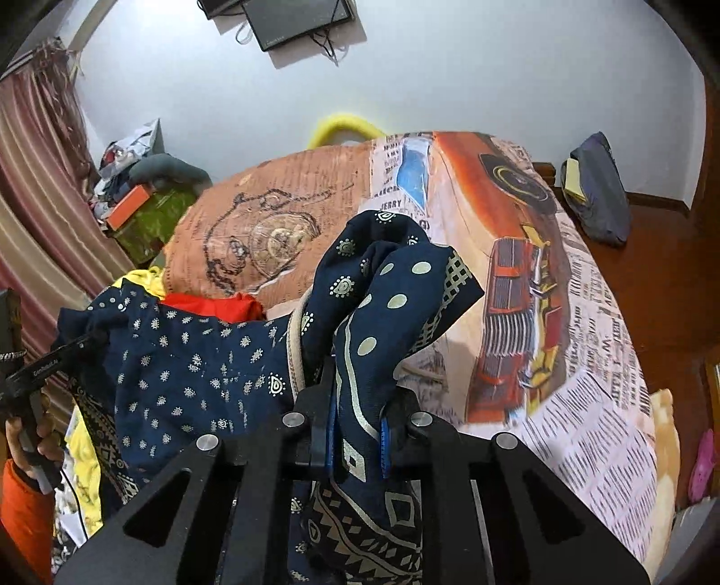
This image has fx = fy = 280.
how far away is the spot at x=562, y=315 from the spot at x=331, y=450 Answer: Around 301 mm, point to point.
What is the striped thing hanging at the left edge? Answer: It is a curtain.
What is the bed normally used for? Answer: It is normally used for sleeping or resting.
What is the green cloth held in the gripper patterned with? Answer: The cloth in the gripper is actually dark navy blue, and it has cream dots and other printed motifs.
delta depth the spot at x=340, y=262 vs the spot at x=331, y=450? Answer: Approximately 59 mm.
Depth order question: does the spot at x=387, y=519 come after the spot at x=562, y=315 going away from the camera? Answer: no
